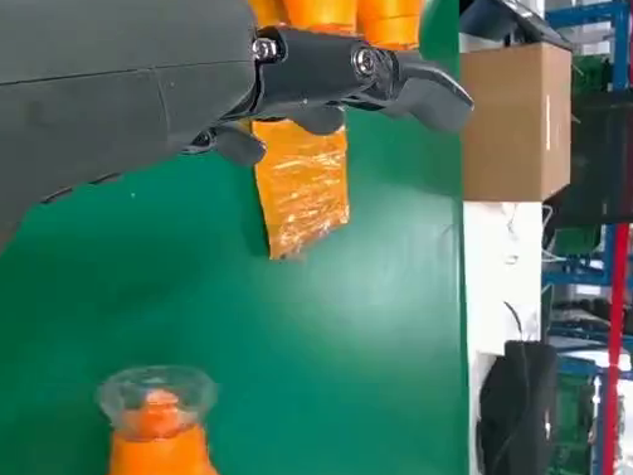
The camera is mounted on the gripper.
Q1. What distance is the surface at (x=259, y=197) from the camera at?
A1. I'd estimate 42.5 cm.

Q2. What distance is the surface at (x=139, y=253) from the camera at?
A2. I'd estimate 33.3 cm.

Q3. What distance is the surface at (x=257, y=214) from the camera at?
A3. I'd estimate 42.5 cm.

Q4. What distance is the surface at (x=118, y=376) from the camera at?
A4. I'd estimate 31.5 cm.

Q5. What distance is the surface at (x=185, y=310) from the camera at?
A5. I'd estimate 36.6 cm.

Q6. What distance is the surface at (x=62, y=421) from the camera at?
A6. I'd estimate 29.2 cm.

